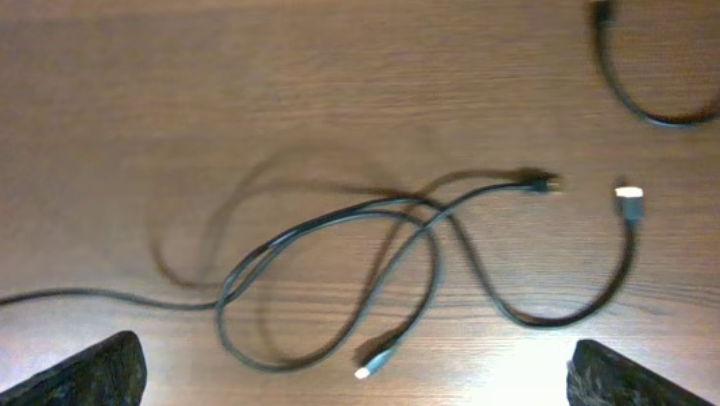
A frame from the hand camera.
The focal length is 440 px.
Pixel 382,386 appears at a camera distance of 39.0 cm.
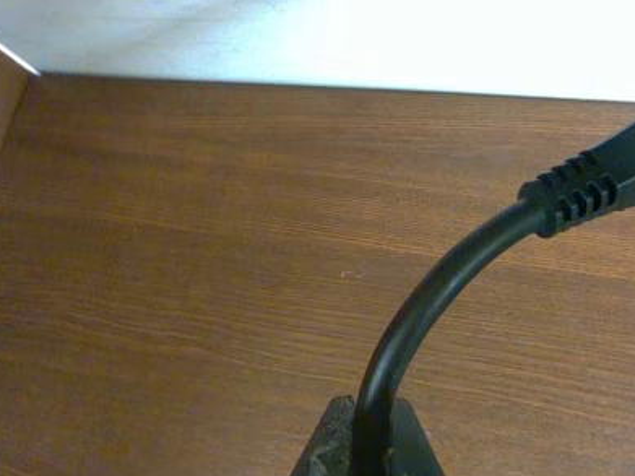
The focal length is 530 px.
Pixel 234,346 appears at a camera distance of 43.8 cm.
